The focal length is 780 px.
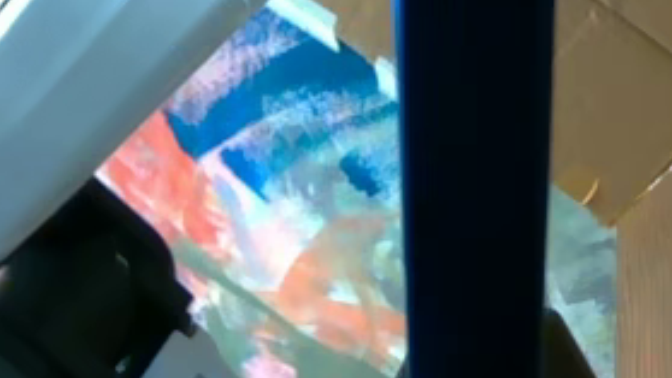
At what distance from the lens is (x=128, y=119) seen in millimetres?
255

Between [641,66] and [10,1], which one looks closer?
[10,1]

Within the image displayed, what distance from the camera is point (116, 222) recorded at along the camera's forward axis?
33.9 cm

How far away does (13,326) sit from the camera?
12.02 inches

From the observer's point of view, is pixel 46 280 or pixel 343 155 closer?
pixel 46 280

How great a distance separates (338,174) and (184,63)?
0.785 m

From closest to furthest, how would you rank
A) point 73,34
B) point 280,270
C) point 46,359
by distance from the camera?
point 73,34 < point 46,359 < point 280,270

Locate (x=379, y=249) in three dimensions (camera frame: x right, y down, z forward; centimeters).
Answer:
(6.1, 7.8, 106.4)

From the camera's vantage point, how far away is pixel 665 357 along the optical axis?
0.642m

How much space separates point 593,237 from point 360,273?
327 mm

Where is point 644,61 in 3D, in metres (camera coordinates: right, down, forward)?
(0.324, -0.133, 0.778)

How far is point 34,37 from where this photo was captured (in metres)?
0.243

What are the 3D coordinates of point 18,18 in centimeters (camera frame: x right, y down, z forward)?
(-9.2, -5.1, 24.3)

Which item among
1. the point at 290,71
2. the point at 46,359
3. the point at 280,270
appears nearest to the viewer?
the point at 46,359

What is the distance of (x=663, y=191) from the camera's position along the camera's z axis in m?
0.814

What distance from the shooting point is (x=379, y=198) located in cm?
102.1

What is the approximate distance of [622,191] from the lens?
0.877m

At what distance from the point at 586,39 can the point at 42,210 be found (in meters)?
0.643

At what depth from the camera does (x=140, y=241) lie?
34.1 cm

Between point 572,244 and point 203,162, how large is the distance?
0.491 metres

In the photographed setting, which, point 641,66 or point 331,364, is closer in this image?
point 641,66

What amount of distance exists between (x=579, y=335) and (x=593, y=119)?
31.6cm

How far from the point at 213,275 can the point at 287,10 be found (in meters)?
0.442
